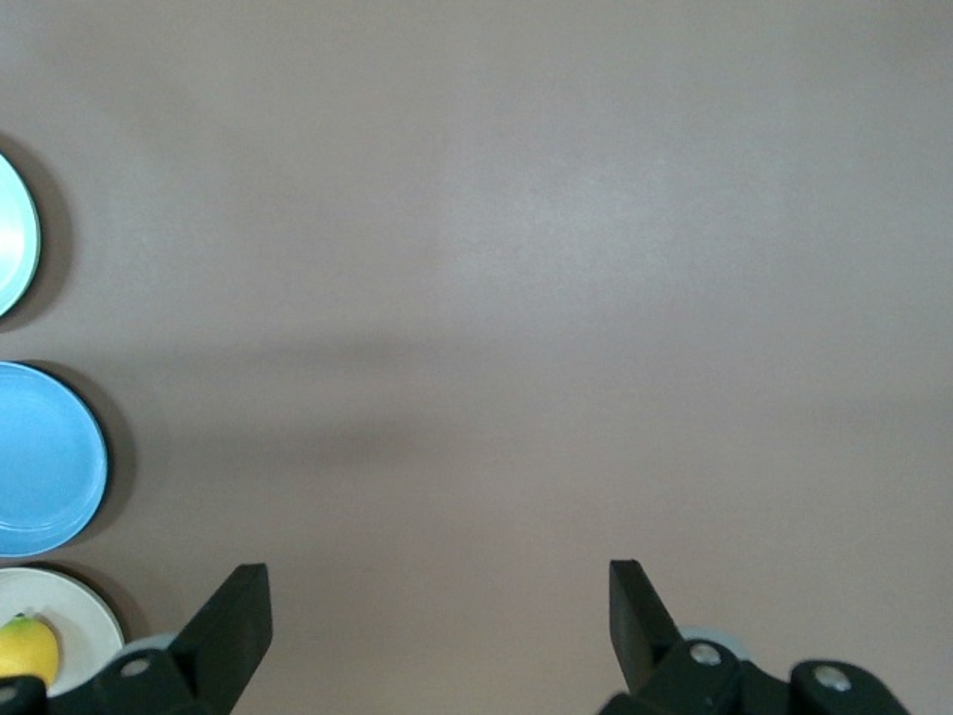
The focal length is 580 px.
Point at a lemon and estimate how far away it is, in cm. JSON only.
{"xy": [27, 641], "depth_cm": 56.8}
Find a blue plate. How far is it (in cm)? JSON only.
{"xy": [54, 461], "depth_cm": 57.2}
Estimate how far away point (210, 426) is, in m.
0.580
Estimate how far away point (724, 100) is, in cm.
53.8
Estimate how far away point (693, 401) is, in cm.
57.8
